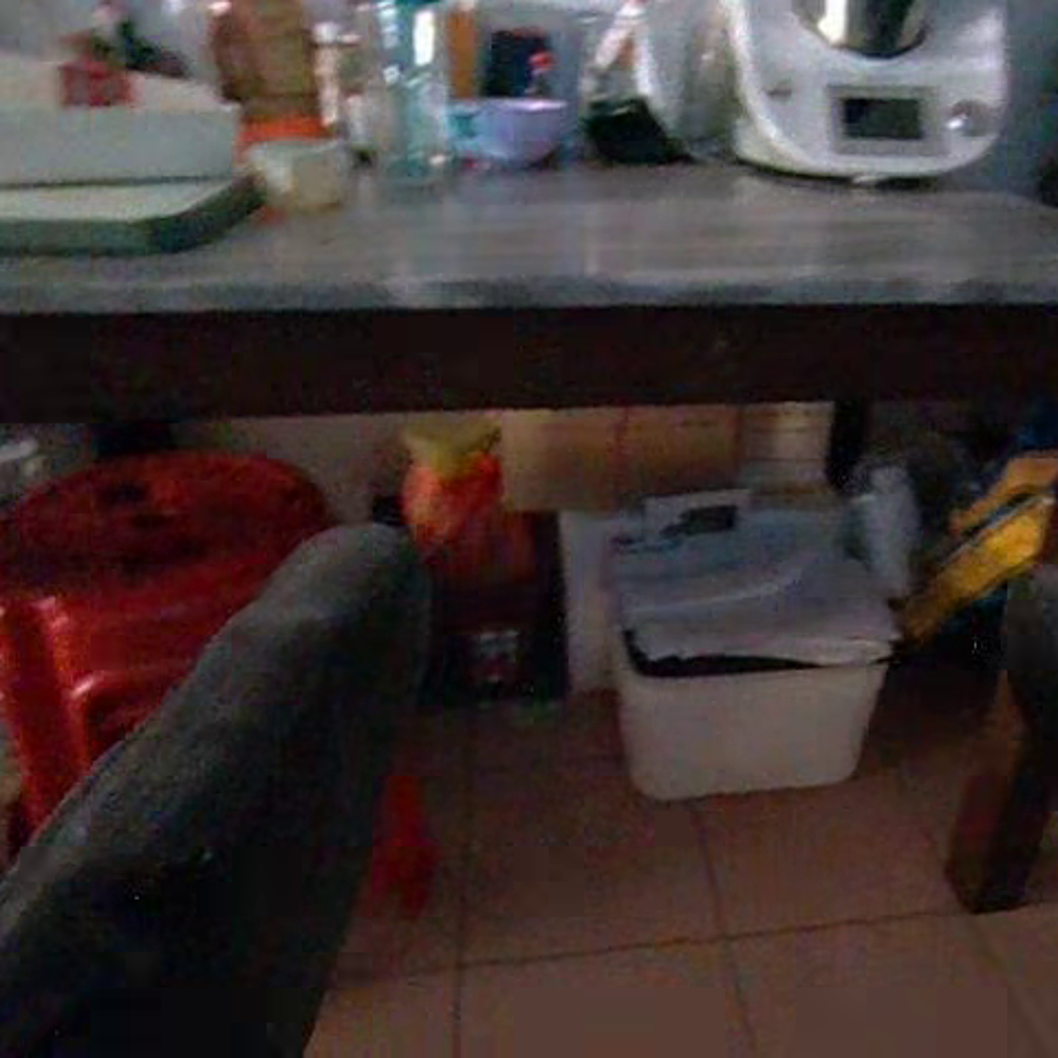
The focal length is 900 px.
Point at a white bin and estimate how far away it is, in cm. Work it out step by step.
Pixel: (743, 682)
Opposite edges: (617, 714), (863, 741)
Span in the image = √((863 − 617)² + (741 − 714)²) = 247 px
True span ≈ 30.7 cm
Distance from the camera = focal length × true span / span in the image = 900 × 30.7 / 247 = 111.9 cm
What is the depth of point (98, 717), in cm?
70.4
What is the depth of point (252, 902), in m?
0.062
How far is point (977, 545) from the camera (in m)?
1.080
